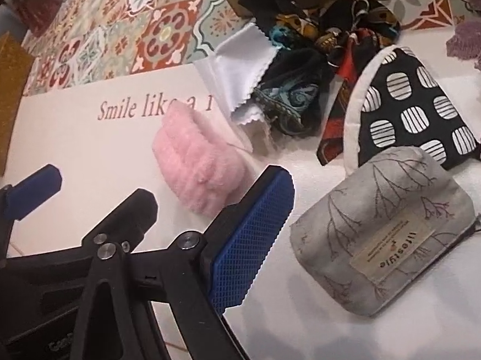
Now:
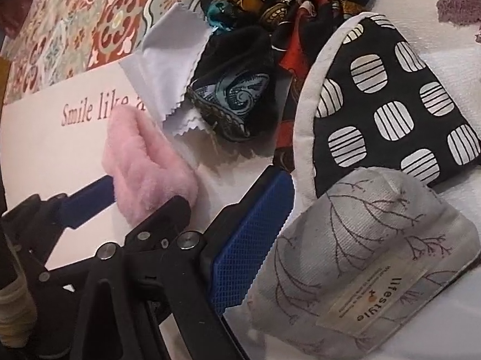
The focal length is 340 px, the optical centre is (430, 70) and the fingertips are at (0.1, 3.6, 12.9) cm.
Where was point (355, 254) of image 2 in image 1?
[389, 198]
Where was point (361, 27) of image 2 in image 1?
[394, 54]
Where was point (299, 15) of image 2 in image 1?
[350, 41]
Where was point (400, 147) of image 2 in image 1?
[419, 138]
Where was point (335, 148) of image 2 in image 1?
[374, 133]
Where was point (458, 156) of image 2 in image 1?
[459, 148]
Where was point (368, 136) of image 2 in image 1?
[397, 128]
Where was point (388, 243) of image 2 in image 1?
[411, 196]
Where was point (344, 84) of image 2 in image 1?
[382, 91]
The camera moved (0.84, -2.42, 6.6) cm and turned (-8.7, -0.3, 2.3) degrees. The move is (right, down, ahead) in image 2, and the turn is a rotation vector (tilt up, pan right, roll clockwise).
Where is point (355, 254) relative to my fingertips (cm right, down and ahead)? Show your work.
In image 1: (389, 198)
Lens distortion: too large to triangulate
Depth by eye ~ 10.4 cm
Right of the camera ~ -2.6 cm
Down from the camera ~ 6.4 cm
From the fingertips = (right, down, depth) - fingertips = (-2.6, 6.4, 10.4) - (0.1, 3.6, 12.9) = (-2.7, 2.8, -2.5) cm
Between the fingers? no
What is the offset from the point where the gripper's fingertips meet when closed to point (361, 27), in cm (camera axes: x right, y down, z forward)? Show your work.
In image 1: (394, 54)
Lens distortion: small
Corrected for the turn = (394, 54) rotated by (8.7, 0.3, -2.3) degrees = (393, 3)
Shift in x = 393 - 361 = 32 px
Pixels from centre = 393 - 430 = -37 px
Depth = (focal length * move right - pixels from centre * move ahead) / shift = (340 * 0.84 - (-37) * 6.6) / 32 = (285.6 - (-244.2)) / 32 = 529.8 / 32 = 16.6 cm
Right of the camera = (x - centre x) * depth / focal length = (361 - 430) * 16.6 / 340 = -3.4 cm
Down from the camera = (y - centre y) * depth / focal length = (27 - 70) * 16.6 / 340 = -2.1 cm
From the fingertips = (right, down, depth) - fingertips = (-3.4, -2.1, 16.6) - (0.1, 3.6, 12.9) = (-3.5, -5.7, 3.7) cm
Between the fingers? no
